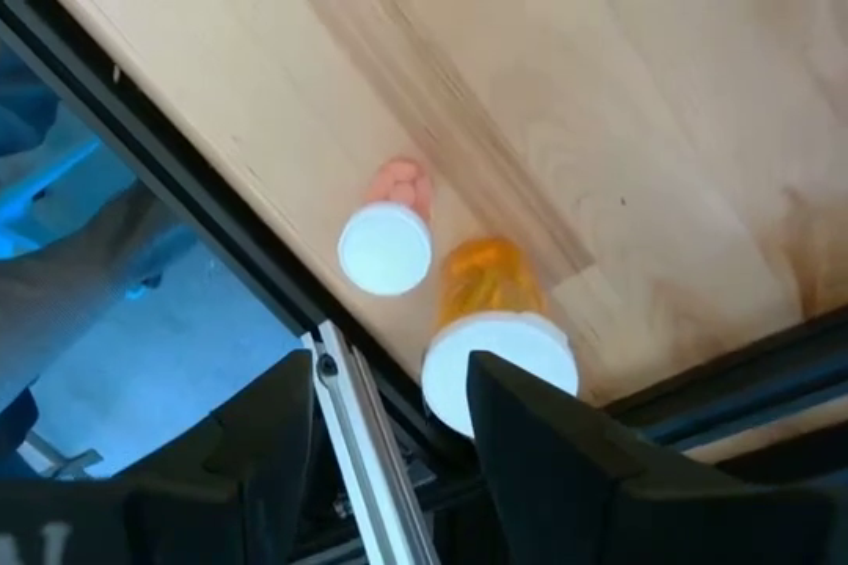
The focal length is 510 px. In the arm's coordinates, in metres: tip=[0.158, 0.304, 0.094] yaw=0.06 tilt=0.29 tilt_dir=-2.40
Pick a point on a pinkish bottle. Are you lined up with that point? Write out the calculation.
Pinkish bottle: at (387, 244)
Where the gripper would land: (420, 273)
Offset right in the picture ≈ -0.010 m
Offset up in the picture ≈ 0.009 m
Picture right, in the arm's axes = (cos(yaw), sin(yaw)) = (cos(0.06), sin(0.06)) = (0.998, 0.060)
Picture up, in the arm's axes = (-sin(yaw), cos(yaw)) = (-0.060, 0.998)
Move = offset right × picture right + offset up × picture up = -0.010 × (0.998, 0.060) + 0.009 × (-0.060, 0.998) = (-0.011, 0.008) m
Target = tip + move = (0.158, 0.304) + (-0.011, 0.008) = (0.147, 0.312) m
Distance to move = √((-0.011)² + 0.008²) = 0.014 m
Lined up (within 0.02 m)? 0.014 < 0.02, so yes
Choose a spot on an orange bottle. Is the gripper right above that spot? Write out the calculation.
Orange bottle: at (484, 306)
Where the gripper would land: (420, 273)
Offset right in the picture ≈ 0.019 m
Offset up in the picture ≈ -0.012 m
Picture right, in the arm's axes = (cos(yaw), sin(yaw)) = (cos(0.06), sin(0.06)) = (0.998, 0.060)
Picture up, in the arm's axes = (-sin(yaw), cos(yaw)) = (-0.060, 0.998)
Move = offset right × picture right + offset up × picture up = 0.019 × (0.998, 0.060) + (-0.012) × (-0.060, 0.998) = (0.020, -0.011) m
Target = tip + move = (0.158, 0.304) + (0.020, -0.011) = (0.178, 0.293) m
Distance to move = √(0.020² + (-0.011)²) = 0.023 m
Lined up (within 0.02 m)? 0.023 ≥ 0.02, so no
